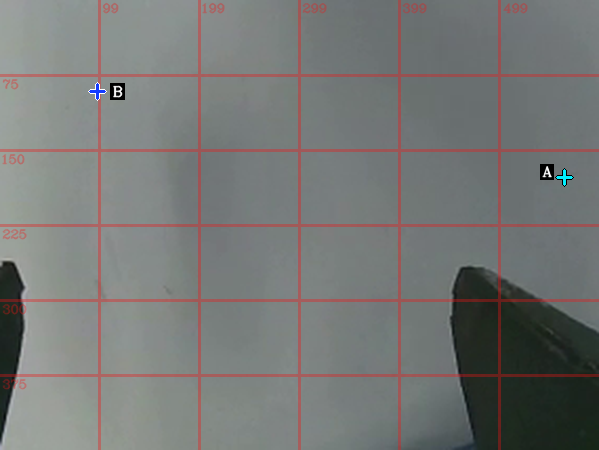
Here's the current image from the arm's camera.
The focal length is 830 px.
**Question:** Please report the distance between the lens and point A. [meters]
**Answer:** 0.177 metres

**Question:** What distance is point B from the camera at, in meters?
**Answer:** 0.211 metres

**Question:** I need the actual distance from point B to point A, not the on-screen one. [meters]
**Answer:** 0.116 metres

